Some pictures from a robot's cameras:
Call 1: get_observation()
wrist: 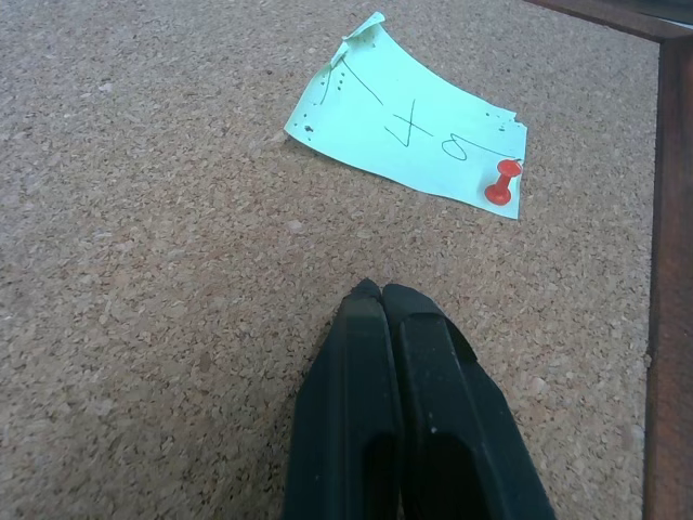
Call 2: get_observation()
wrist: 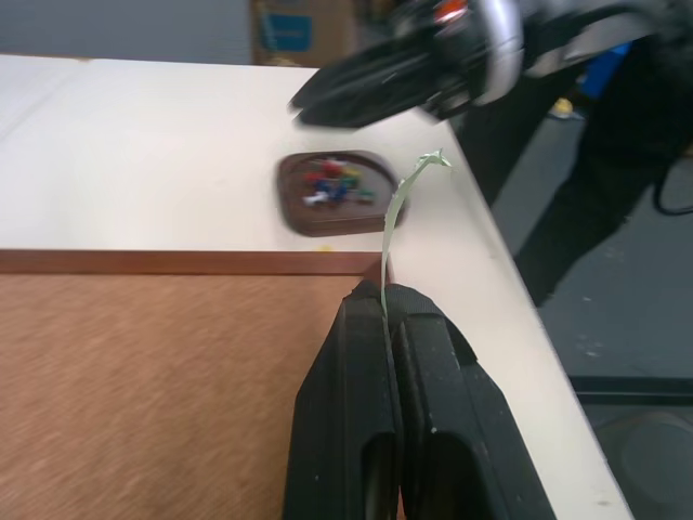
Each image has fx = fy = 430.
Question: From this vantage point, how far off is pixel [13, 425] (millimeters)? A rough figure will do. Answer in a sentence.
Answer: The camera is 166 mm from pixel [13, 425].

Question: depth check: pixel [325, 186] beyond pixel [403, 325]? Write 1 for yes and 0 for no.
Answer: 1

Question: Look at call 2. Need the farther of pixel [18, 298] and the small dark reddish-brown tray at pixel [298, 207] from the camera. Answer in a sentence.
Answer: The more distant is the small dark reddish-brown tray at pixel [298, 207].

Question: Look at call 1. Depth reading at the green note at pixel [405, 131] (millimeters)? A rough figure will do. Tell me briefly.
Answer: About 143 mm.

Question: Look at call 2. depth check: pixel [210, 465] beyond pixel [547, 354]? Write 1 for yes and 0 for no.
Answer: 0

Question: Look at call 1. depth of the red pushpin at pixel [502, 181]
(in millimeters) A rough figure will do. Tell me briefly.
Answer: Depth: 127 mm.

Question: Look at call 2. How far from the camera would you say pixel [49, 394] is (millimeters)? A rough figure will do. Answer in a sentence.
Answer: It's about 176 mm away.

